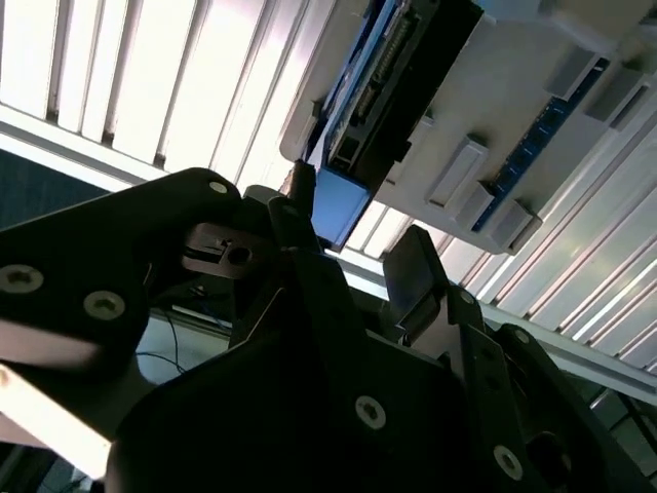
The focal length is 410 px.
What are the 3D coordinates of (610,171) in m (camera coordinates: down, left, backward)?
(-0.056, -0.218, -0.310)

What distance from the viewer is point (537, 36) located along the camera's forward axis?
25.8cm

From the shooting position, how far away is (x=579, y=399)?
9.7 cm

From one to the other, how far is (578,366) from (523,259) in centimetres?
16.1

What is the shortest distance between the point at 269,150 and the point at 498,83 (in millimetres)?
167

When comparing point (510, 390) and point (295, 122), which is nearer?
point (510, 390)

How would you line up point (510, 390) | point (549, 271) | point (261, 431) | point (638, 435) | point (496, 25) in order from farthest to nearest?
point (638, 435) → point (549, 271) → point (496, 25) → point (510, 390) → point (261, 431)

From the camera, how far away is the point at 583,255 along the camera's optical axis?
35.1cm

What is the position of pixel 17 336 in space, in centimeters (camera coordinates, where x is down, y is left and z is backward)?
(1.3, 4.4, -5.8)

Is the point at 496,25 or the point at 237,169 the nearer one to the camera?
the point at 496,25

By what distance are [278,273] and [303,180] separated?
0.050 metres

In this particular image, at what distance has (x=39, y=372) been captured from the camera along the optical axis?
61 mm

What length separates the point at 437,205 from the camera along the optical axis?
1.014ft

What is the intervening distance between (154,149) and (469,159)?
0.768ft

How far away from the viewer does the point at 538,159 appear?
29.9 cm

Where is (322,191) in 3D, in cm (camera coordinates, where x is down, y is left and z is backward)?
(-2.0, 0.2, -15.2)

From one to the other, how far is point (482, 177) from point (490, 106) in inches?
2.07

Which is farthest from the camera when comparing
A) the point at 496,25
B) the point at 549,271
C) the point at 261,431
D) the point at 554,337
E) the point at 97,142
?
the point at 554,337

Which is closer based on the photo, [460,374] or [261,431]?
[261,431]

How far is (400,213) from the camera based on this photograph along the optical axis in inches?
13.00

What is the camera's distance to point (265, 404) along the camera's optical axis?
66 mm

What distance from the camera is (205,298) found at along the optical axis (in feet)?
4.036

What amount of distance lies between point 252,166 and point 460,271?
20.0cm
